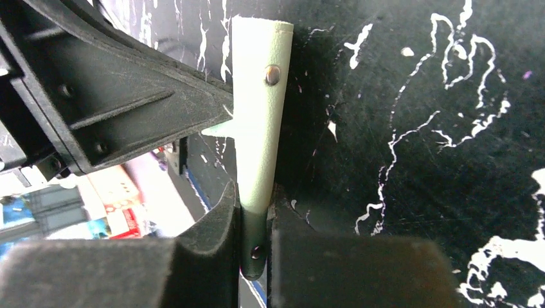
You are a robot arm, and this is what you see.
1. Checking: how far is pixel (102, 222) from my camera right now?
approx. 52.1 cm
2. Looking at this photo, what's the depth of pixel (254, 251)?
approx. 11.4 cm
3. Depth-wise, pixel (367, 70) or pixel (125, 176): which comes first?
pixel (367, 70)
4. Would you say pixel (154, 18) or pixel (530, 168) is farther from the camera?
pixel (154, 18)
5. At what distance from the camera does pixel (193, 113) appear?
approx. 14.5 cm
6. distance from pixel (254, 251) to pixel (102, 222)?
approx. 52.1 cm
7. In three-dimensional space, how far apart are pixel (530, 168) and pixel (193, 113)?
approx. 13.3 cm
